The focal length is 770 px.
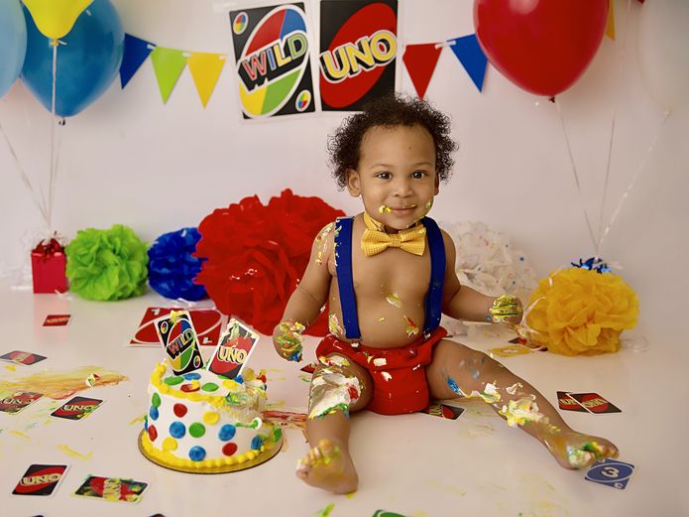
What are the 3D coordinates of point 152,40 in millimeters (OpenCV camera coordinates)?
(-580, -658, 2321)

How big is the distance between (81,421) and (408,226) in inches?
28.9

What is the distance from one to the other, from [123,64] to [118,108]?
133mm

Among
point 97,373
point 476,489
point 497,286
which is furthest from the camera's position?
point 497,286

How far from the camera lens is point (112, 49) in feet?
7.01

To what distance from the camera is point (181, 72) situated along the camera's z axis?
2.34 metres

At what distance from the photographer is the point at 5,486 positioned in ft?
4.01

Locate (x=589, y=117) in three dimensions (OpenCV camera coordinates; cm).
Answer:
(71, -41, 224)

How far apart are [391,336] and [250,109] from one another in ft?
3.57

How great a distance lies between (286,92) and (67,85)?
24.7 inches

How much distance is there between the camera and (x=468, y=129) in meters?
2.31

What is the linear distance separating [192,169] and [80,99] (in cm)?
41

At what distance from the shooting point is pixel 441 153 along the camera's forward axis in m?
1.59

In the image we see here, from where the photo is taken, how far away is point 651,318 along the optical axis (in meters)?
2.18

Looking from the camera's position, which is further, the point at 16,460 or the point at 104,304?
the point at 104,304

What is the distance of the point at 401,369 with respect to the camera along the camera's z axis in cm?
153

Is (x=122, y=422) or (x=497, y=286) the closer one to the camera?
(x=122, y=422)

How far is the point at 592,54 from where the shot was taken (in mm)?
1933

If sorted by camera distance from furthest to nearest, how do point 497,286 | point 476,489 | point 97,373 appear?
1. point 497,286
2. point 97,373
3. point 476,489

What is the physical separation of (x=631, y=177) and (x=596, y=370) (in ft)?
2.27

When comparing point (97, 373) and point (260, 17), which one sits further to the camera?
point (260, 17)

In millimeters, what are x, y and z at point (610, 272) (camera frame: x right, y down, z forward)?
(744, 39, 2162)

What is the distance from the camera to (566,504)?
121 centimetres
